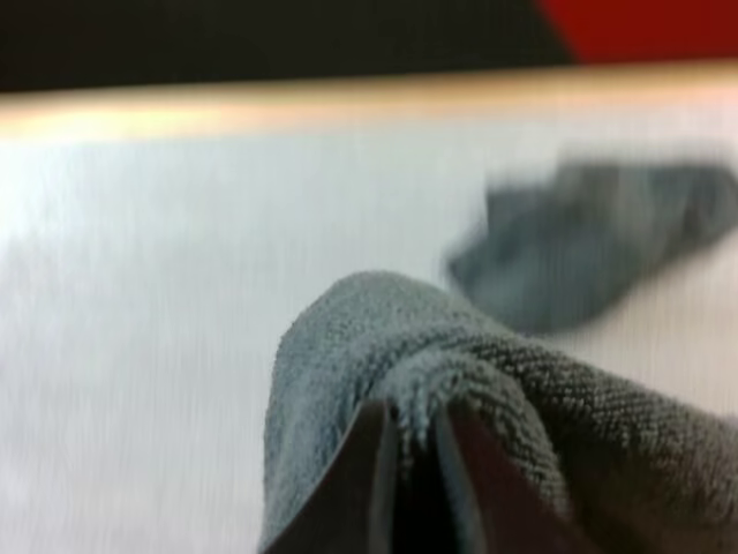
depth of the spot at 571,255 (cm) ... 47.5
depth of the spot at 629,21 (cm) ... 69.7
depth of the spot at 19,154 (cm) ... 73.6
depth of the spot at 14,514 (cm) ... 56.6
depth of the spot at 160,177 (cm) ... 66.5
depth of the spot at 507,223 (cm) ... 49.6
